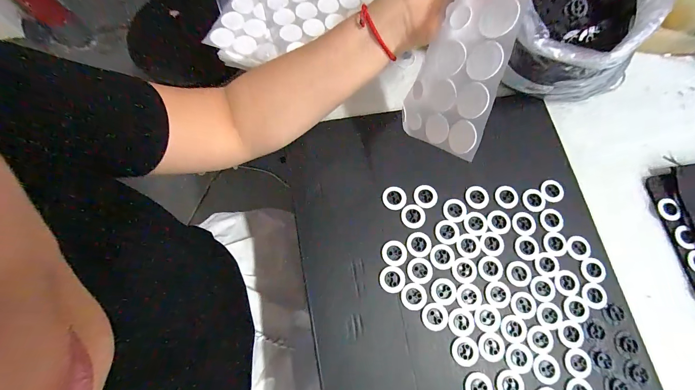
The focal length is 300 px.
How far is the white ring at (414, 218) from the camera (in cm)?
36.1
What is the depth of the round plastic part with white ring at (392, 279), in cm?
33.7
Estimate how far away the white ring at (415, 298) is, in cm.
33.2
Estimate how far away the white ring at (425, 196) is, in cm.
36.9
